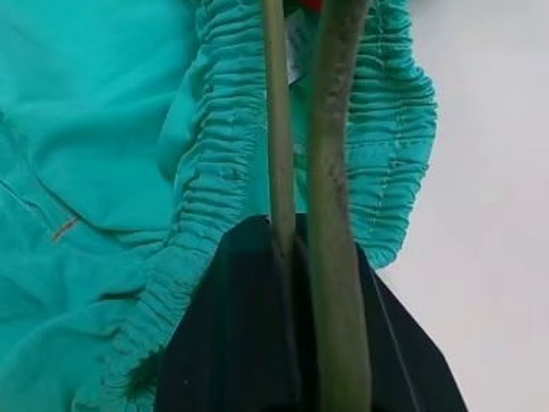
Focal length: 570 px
What depth would a depth sensor at the camera report for point (56, 94)? Report lengths in meters.
Answer:
0.132 meters
how far away is point (28, 127) from point (433, 369)
Report lengths in meters.
Answer:
0.100 meters
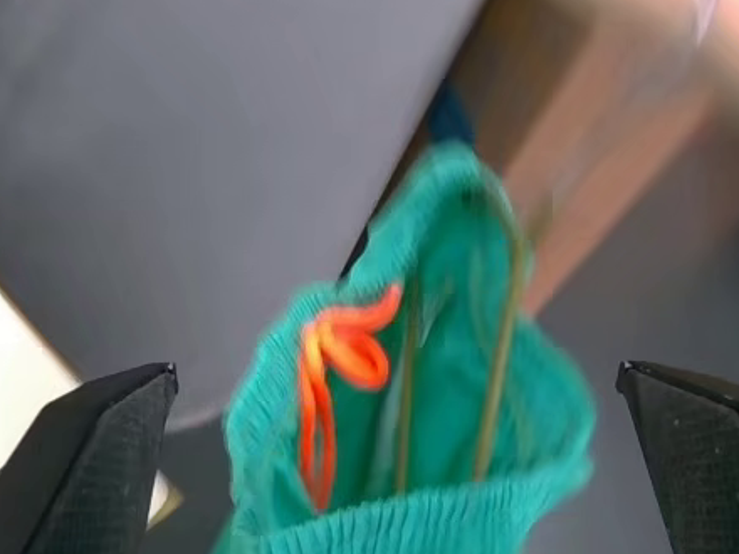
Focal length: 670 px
What depth would a depth sensor at the camera report for point (733, 522)? Report lengths in meters.
Answer:
0.082 meters
how far away is point (148, 450) from point (19, 480)
Report lengths in meters.
Answer:
0.027 meters
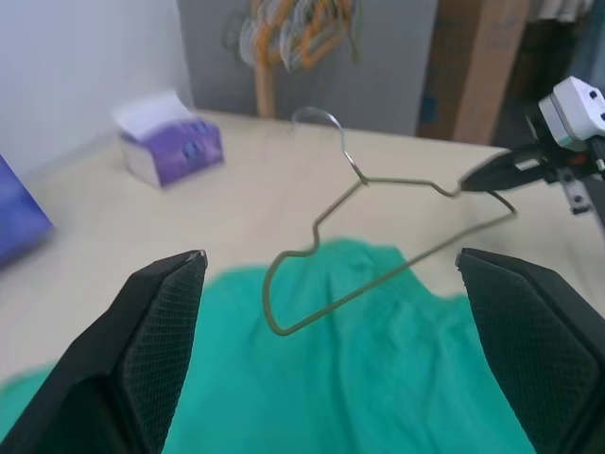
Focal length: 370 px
What depth would a depth sensor at the camera report for point (265, 115)? Report lengths in meters.
Answer:
0.774 meters
how far away is point (304, 36) from point (245, 55)
Report lengths in meters.
Answer:
0.102 meters
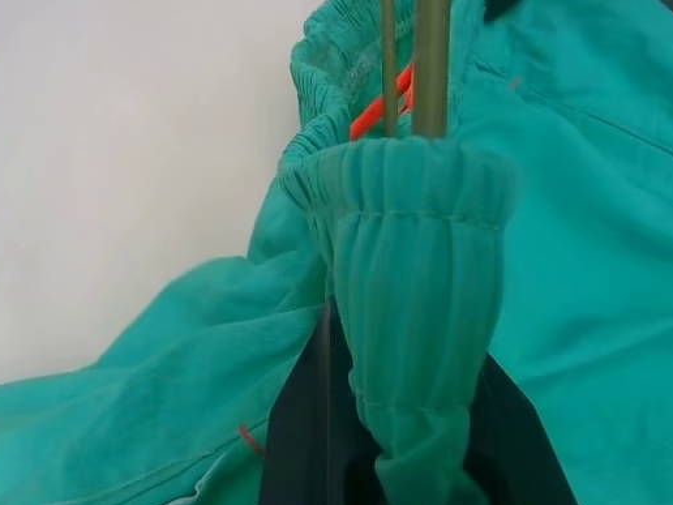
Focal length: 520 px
What depth would a depth sensor at the camera report for point (236, 158)? Report lengths in meters.
Answer:
0.230 meters
how far away is point (487, 424) from point (236, 158)
Report lengths in meters.
Answer:
0.191 meters
